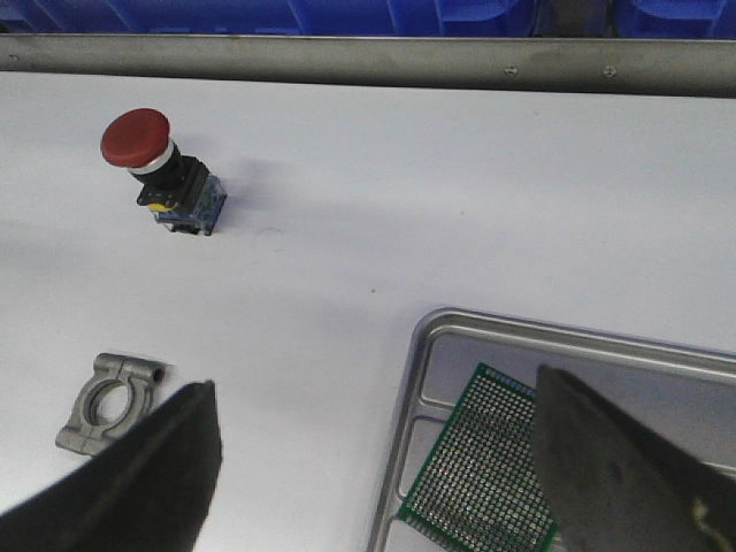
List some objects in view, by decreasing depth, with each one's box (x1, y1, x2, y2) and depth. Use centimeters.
bottle with red cap: [100, 108, 227, 236], 32.5 cm
gray metal clamp: [55, 353, 166, 455], 29.1 cm
gray metal tray: [367, 309, 736, 552], 25.0 cm
green mesh pad: [398, 365, 555, 552], 25.0 cm

